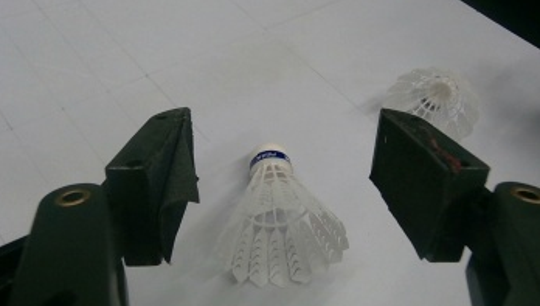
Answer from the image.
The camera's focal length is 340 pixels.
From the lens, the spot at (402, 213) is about 96 mm away.
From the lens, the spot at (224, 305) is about 168 mm away.
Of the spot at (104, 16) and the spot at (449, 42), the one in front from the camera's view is the spot at (104, 16).
